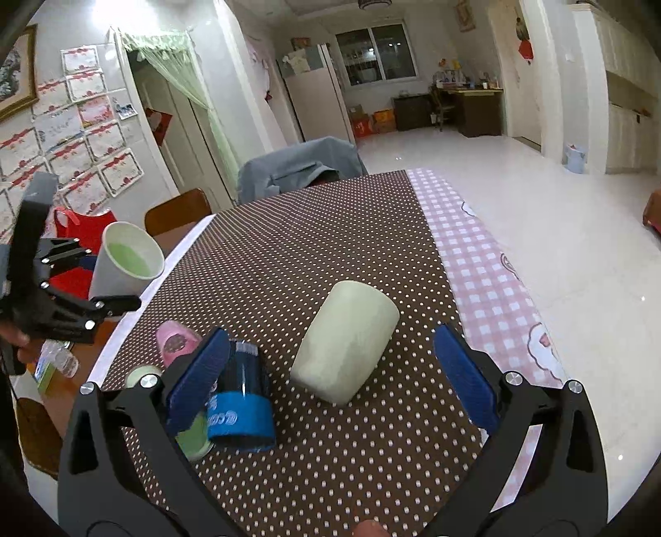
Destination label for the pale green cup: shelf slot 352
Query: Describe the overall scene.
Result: A table with patterned coverings stands in a bright room with a pale, shiny floor. Several cup-like items are on or above the table, and sheets of paper cover the wall on the left. A fridge, a window and a desk can be seen in the background.
Query: Is the worktop at (330, 256) out past 20 centimetres from the camera? Write 1 for yes and 0 for no.
Result: 1
Query: Is the pink checked cloth at (483, 264) less than 19 centimetres away from where the picture was taken? Write 1 for yes and 0 for no.
Result: 0
Query: Is the pale green cup at (347, 343) more distant from the camera than 30 centimetres? Write 1 for yes and 0 for no.
Result: 0
Query: Find the depth of the grey garment at (298, 165). Report lengths in cm. Digits only.
Result: 88.5
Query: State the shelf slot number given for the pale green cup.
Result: The pale green cup should go to shelf slot 352.
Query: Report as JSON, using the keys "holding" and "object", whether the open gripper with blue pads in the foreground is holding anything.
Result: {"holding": false, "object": null}
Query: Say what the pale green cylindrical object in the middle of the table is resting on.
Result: It is resting on a brown cloth with white dots.
